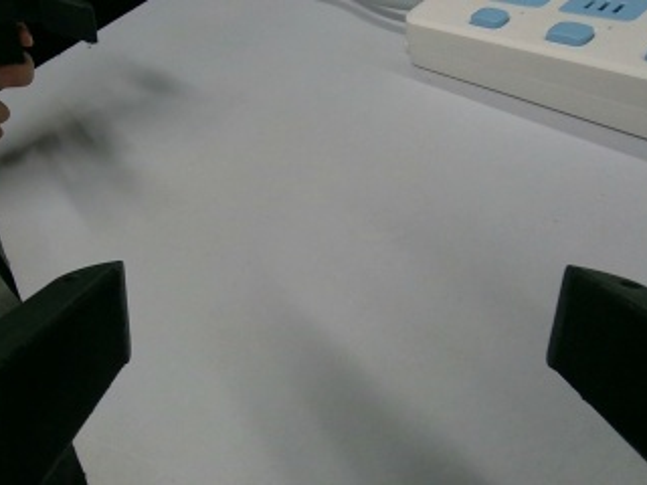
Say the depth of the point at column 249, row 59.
34.2 cm
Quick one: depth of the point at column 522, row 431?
14.0 cm
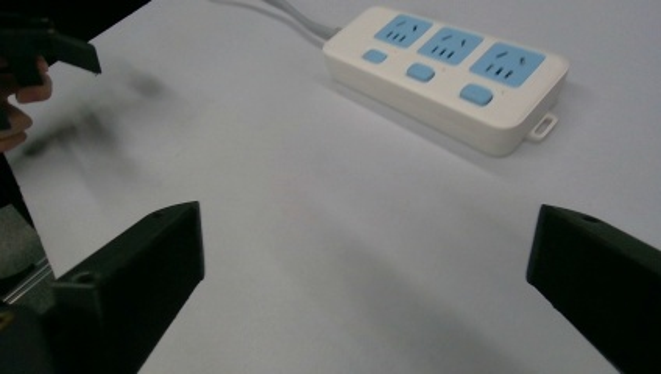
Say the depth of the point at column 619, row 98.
21.0 cm
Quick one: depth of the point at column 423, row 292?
18.1 cm
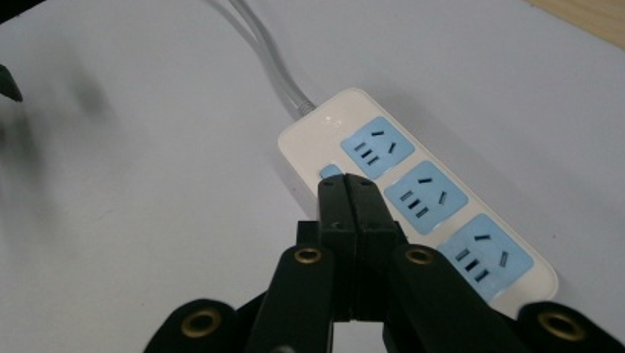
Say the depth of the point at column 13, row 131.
31.6 cm
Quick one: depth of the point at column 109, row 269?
23.4 cm
